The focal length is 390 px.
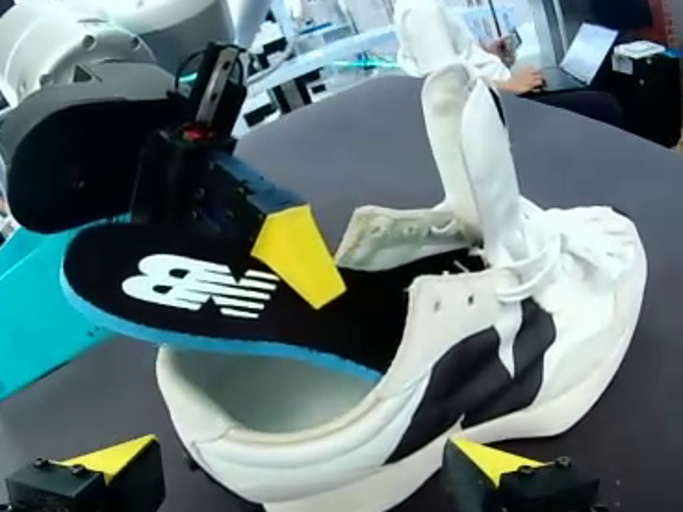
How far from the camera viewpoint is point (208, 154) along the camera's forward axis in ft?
0.537

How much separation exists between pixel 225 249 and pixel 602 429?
0.210m

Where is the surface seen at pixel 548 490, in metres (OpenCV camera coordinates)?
(0.043, 0.045, 0.061)

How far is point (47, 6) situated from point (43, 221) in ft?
0.651

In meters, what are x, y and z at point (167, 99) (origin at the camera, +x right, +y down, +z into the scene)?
(-0.079, -0.076, 0.161)

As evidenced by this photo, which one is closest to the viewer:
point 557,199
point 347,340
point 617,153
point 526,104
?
point 347,340

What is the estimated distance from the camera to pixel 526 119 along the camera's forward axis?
0.497 meters

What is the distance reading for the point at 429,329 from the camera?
135mm

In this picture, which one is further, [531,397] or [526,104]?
[526,104]

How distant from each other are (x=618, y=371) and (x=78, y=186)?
11.81 inches

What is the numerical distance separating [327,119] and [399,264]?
667mm

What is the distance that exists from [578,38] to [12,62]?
1.635 meters

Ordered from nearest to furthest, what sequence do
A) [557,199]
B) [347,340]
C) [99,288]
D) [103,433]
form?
[99,288]
[347,340]
[103,433]
[557,199]

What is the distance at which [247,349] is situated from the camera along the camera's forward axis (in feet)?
0.392

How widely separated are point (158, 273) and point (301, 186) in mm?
434

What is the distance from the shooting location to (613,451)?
0.150m

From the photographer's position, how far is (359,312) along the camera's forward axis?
0.159 metres

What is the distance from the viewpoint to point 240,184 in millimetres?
154

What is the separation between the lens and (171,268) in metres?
0.126

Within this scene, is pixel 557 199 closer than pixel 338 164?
Yes

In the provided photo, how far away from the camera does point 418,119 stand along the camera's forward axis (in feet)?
2.020

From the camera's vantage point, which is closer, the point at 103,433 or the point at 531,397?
the point at 531,397

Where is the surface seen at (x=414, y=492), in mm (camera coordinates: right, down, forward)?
(41, 121, 175)
